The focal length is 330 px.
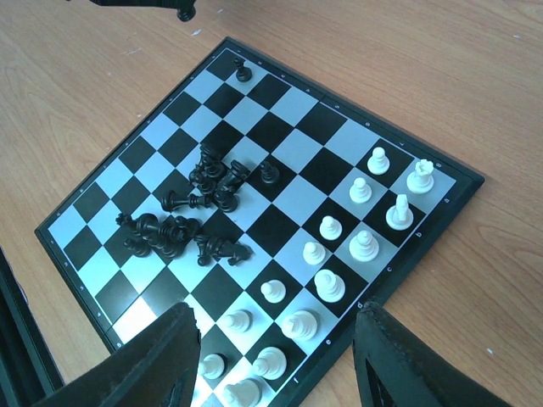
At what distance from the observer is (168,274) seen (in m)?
0.267

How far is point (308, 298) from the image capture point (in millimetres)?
231

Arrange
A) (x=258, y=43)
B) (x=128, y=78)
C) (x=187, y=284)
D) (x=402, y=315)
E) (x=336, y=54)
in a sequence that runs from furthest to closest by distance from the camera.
(x=128, y=78), (x=258, y=43), (x=336, y=54), (x=187, y=284), (x=402, y=315)

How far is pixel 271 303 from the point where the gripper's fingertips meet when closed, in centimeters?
14.7

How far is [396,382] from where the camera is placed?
6.4 centimetres

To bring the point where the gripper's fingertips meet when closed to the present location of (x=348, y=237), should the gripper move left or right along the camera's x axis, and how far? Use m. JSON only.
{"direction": "right", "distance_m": 0.054}

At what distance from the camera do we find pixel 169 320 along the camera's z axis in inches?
3.06

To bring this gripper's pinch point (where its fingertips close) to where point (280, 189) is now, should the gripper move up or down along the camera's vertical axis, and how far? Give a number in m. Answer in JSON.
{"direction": "up", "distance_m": 0.045}

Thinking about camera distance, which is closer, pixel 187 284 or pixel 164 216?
pixel 187 284

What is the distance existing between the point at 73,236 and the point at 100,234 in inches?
1.23

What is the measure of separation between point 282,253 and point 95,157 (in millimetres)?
247

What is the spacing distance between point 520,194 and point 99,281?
1.103 ft

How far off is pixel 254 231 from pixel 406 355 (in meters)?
0.202

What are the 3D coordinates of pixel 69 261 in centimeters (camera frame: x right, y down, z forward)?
(-18.4, 5.4, 30.0)

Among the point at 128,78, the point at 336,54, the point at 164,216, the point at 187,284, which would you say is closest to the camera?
the point at 187,284

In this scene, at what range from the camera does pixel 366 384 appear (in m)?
0.083

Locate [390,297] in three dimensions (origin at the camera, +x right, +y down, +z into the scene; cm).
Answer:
(8.3, 6.6, 23.2)

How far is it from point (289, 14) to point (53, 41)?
1.141ft

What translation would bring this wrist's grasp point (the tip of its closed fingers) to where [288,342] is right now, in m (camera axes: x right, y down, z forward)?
(0.010, 0.061, 0.129)

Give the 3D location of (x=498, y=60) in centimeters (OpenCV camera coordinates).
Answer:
(19.0, -11.9, 27.5)

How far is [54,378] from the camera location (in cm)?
28.4

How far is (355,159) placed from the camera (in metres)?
0.260

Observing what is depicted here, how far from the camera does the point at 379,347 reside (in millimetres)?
73

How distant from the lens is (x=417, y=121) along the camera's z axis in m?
0.276

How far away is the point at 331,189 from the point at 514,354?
0.156 meters

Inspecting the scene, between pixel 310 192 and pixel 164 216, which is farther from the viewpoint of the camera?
pixel 164 216

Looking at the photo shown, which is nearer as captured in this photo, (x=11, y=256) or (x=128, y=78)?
(x=11, y=256)
